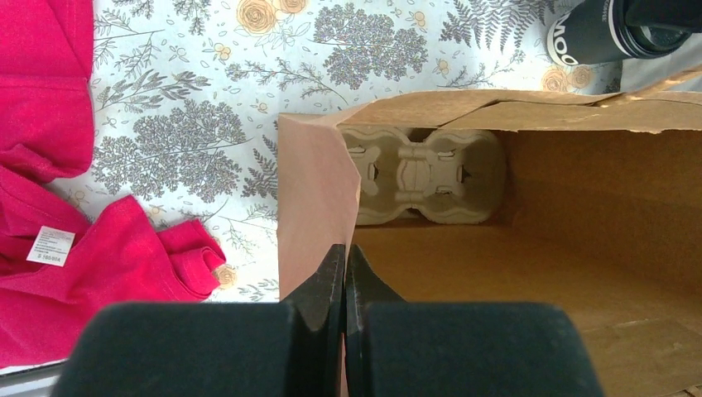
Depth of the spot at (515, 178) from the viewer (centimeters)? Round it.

38cm.

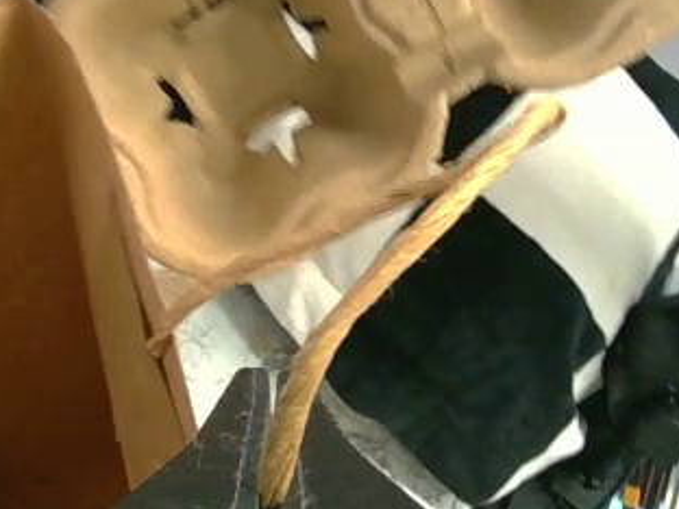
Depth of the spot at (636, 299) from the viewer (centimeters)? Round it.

60cm.

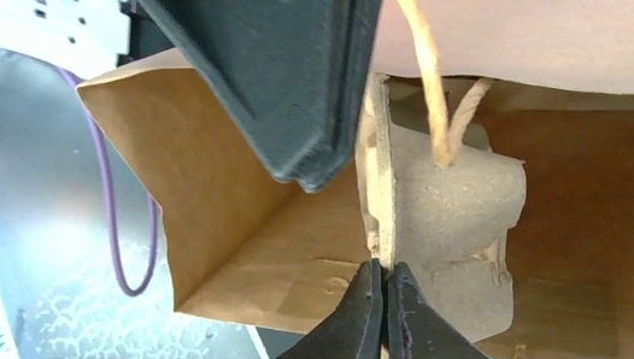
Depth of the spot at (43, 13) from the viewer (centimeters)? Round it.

44cm.

